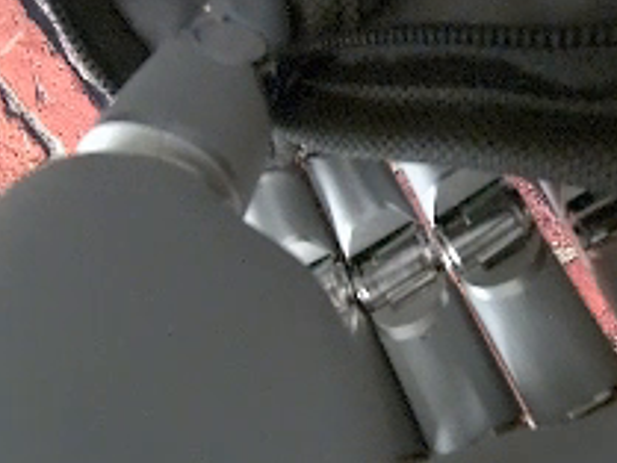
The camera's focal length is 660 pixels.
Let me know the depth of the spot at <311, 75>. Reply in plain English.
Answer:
In this image, the depth of the spot at <311, 75> is roughly 11.3 centimetres.
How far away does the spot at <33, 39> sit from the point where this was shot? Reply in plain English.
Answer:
The spot at <33, 39> lies at roughly 60.3 centimetres from the camera.
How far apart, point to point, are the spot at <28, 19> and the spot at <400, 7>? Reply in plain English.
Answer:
The Euclidean distance from the spot at <28, 19> to the spot at <400, 7> measures 56.4 centimetres.
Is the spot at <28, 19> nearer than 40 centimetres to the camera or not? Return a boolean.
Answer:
False
